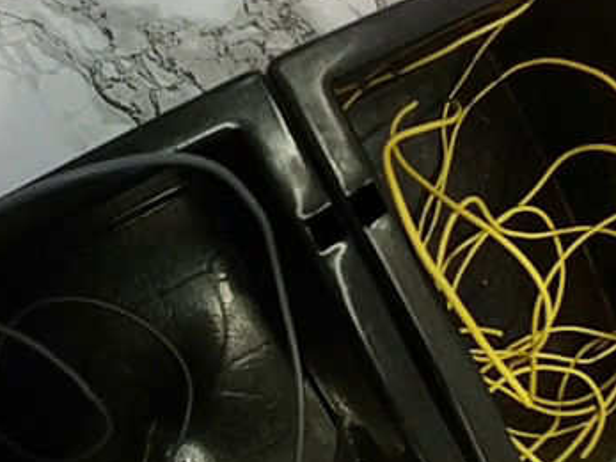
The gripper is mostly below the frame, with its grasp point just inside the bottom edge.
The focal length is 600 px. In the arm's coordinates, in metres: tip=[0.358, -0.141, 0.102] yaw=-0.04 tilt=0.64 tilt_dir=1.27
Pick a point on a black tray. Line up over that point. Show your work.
Black tray: pixel (595, 15)
Going straight down, the gripper lands at: (199, 366)
Error right in the image ≈ 0.113 m
Error up in the image ≈ 0.101 m
Image right, in the arm's axes = (cos(yaw), sin(yaw)) = (cos(-0.04), sin(-0.04)) = (0.999, -0.040)
Image up, in the arm's axes = (-sin(yaw), cos(yaw)) = (0.040, 0.999)
Move = error right · image right + error up · image up = 0.113 · (0.999, -0.040) + 0.101 · (0.040, 0.999) = (0.117, 0.096) m
Goal = tip + move = (0.358, -0.141) + (0.117, 0.096) = (0.475, -0.045) m
Distance to move = √(0.117² + 0.096²) = 0.151 m
Lined up to begin with (within 0.02 m)? 0.151 ≥ 0.02, so no
